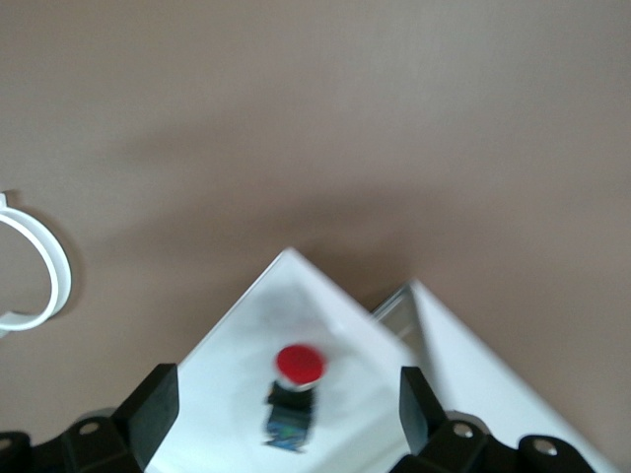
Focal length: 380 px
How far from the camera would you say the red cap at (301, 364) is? Roughly 0.292 m.
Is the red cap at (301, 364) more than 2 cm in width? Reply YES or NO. YES
